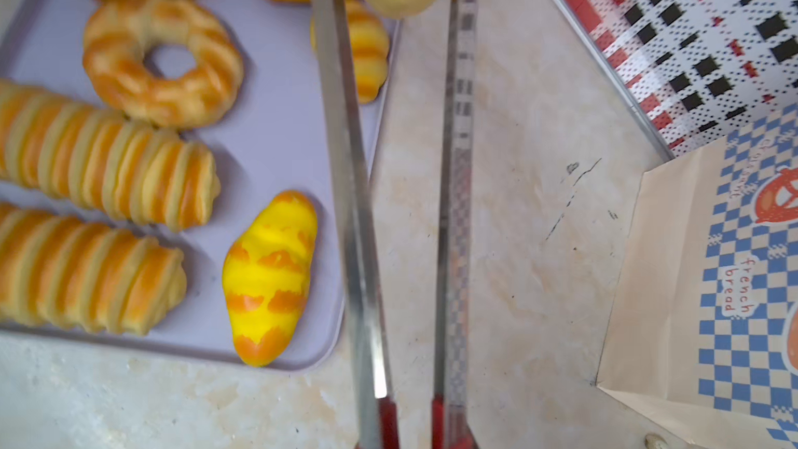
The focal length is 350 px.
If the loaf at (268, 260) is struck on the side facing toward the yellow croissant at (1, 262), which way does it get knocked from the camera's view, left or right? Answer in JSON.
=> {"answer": "right"}
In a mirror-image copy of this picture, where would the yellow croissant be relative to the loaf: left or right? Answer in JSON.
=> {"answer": "right"}
